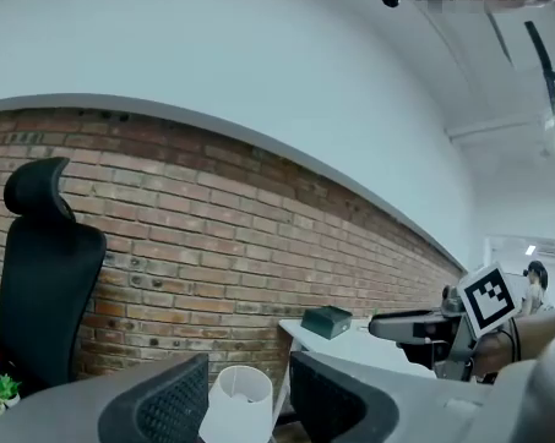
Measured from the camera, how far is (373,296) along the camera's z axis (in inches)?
43.32

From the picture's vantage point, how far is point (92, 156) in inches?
18.75

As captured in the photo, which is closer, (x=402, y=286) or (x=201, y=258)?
(x=201, y=258)

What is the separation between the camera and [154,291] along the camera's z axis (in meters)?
0.537

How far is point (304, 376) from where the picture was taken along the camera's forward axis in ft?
0.267

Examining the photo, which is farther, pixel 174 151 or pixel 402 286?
pixel 402 286

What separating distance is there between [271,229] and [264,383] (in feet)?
1.845

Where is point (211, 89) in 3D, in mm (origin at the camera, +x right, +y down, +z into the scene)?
(-204, -453, 560)

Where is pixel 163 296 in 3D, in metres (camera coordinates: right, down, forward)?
(-0.405, 0.258, 0.548)

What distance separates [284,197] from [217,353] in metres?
0.728

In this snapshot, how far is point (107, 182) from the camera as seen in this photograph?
0.499 metres

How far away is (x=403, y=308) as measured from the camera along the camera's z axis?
1331 millimetres

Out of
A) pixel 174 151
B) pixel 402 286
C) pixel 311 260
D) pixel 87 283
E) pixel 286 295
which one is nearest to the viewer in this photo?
pixel 87 283

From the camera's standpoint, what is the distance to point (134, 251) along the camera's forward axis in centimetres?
52.1

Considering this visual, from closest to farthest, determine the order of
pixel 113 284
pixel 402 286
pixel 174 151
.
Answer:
pixel 113 284, pixel 174 151, pixel 402 286

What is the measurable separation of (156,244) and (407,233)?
1.630 m

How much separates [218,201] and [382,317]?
62.5 centimetres

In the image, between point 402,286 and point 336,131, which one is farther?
point 402,286

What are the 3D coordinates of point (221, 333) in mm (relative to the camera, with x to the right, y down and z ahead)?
(-221, 447, 633)

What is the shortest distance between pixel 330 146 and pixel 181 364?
33.76 inches

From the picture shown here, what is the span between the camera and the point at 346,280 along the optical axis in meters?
0.976

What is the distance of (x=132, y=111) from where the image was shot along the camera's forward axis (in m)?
0.511

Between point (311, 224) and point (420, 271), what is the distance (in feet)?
4.491
